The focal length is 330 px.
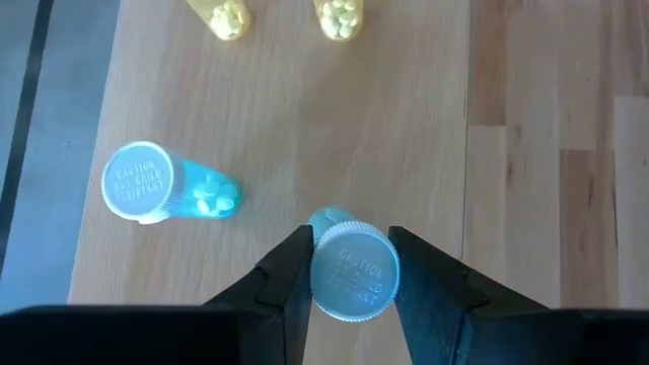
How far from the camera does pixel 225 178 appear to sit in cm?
15.9

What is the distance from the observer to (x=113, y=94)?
18.2 centimetres

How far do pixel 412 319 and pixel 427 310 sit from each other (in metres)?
0.011

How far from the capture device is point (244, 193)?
16.4 centimetres

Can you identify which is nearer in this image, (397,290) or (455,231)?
(397,290)

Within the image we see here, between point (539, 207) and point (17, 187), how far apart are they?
5.862 feet

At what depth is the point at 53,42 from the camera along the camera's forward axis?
4.556 ft

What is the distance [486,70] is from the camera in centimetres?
29.9

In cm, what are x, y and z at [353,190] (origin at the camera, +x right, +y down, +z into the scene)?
(1.3, 0.2, 15.6)

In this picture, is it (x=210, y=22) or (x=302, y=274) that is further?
(x=210, y=22)

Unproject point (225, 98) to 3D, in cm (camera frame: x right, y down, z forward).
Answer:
(-5.3, -4.5, 17.2)

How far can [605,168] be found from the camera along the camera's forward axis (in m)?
0.274

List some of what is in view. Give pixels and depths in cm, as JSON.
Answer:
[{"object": "teal bottle", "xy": [352, 276], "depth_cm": 8.6}, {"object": "shelf", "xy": [283, 132], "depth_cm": 16.5}]

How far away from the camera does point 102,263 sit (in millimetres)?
170

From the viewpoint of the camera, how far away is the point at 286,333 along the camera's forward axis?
0.199 ft

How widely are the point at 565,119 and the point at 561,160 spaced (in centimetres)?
3.7

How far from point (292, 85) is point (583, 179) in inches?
10.33

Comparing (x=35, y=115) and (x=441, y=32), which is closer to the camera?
(x=441, y=32)
